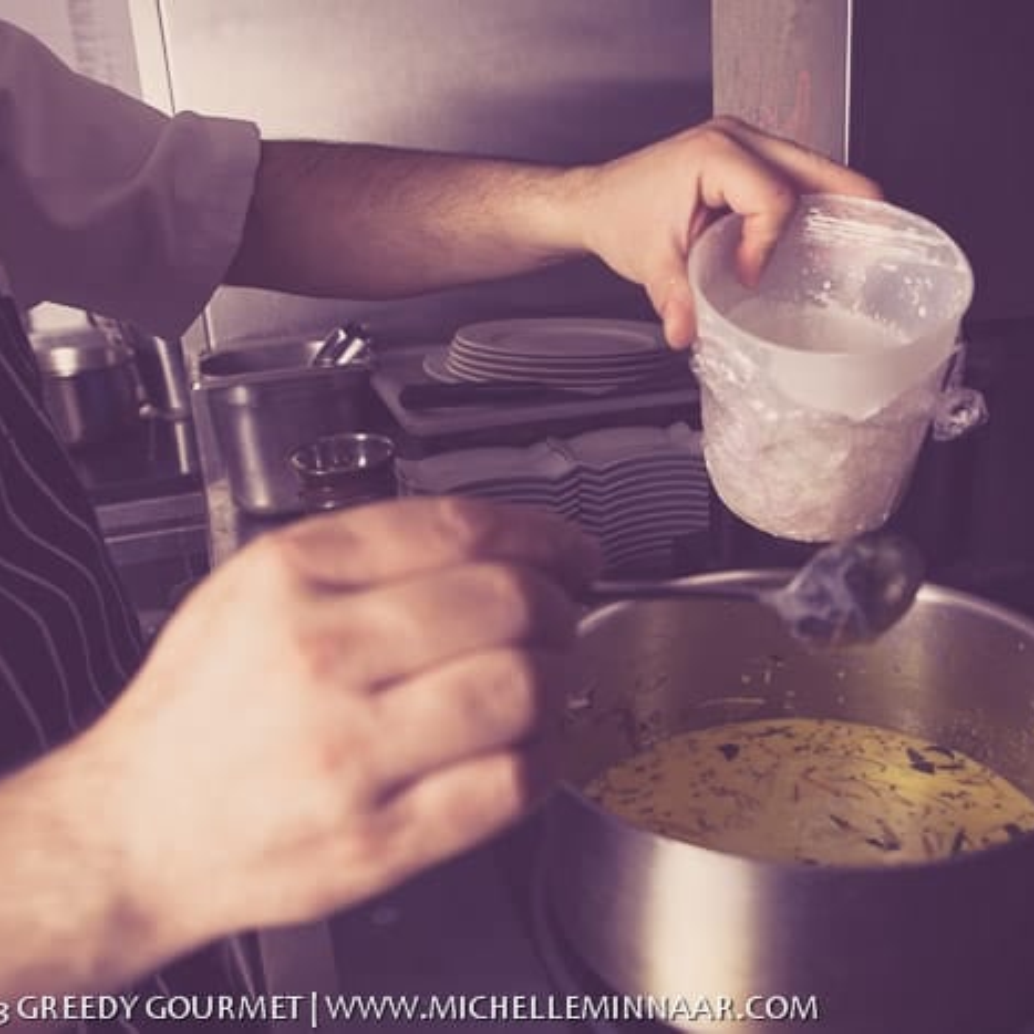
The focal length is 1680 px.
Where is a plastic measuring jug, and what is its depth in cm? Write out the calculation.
Position in the image: (826, 364)
Edges: (782, 536), (871, 204)
Apparent size = sqrt((871 - 782)**2 + (536 - 204)**2) = 344 px
Physical size ~ 16.2 cm
Distance = focal length * physical size / apparent size = 1680 * 16.2 / 344 = 79.1 cm
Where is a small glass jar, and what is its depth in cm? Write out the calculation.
Position in the image: (344, 470)
Edges: (297, 477), (395, 461)
Apparent size = sqrt((395 - 297)**2 + (477 - 461)**2) = 99 px
Physical size ~ 6.2 cm
Distance = focal length * physical size / apparent size = 1680 * 6.2 / 99 = 105.2 cm
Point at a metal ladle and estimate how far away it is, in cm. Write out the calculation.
Position in the image: (818, 590)
Edges: (592, 598), (919, 585)
Apparent size = sqrt((919 - 592)**2 + (598 - 585)**2) = 327 px
Physical size ~ 13.9 cm
Distance = focal length * physical size / apparent size = 1680 * 13.9 / 327 = 71.4 cm
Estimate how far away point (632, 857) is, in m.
0.684
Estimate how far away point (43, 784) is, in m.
0.601
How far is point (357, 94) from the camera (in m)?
1.442
